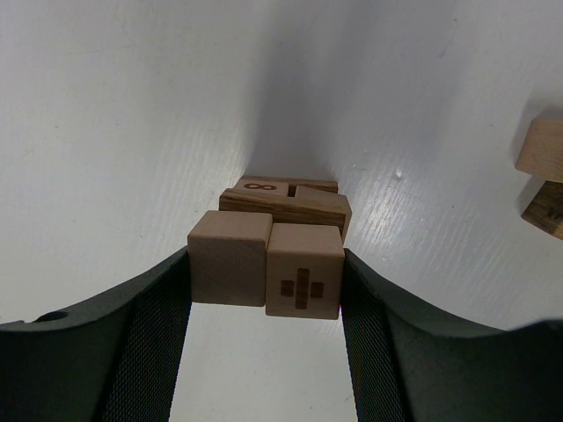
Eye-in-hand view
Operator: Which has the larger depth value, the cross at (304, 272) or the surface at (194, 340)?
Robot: It would be the surface at (194, 340).
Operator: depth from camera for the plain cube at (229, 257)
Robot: It's roughly 13.2 cm from the lens.
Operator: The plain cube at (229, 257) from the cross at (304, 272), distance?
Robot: Estimated: 3.0 cm.
